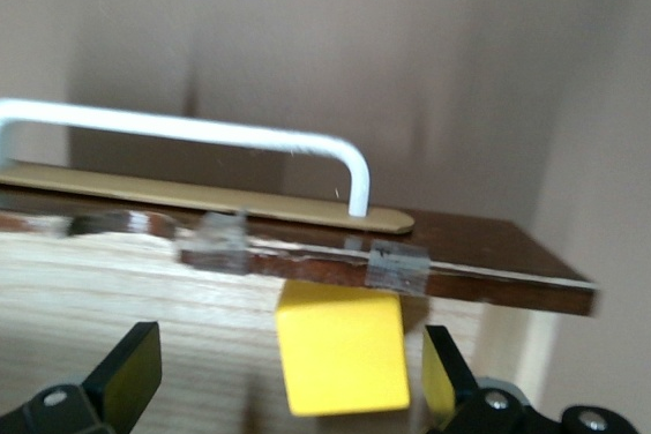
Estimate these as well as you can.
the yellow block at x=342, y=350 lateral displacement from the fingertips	right by 0.018 m
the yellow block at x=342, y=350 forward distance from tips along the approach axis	0.027 m
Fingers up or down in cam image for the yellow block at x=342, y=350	down
